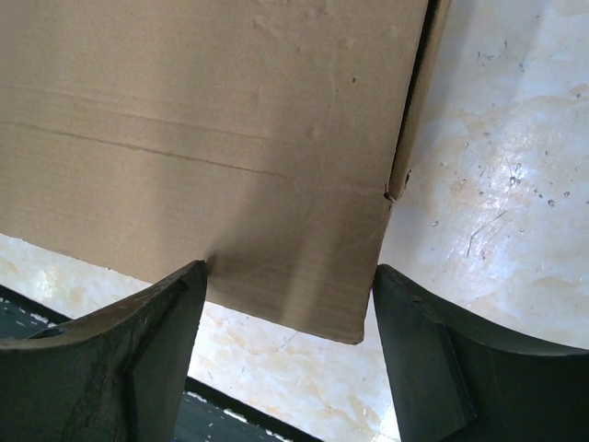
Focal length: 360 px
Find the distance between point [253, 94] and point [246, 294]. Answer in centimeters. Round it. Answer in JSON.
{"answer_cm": 8}
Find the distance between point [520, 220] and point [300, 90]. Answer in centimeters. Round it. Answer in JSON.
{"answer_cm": 13}
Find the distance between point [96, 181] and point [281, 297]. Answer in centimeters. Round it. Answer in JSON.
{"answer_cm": 10}
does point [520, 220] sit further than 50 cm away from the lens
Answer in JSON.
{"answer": false}
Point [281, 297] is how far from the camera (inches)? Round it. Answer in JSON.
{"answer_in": 6}
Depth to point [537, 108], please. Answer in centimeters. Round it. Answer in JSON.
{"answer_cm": 17}
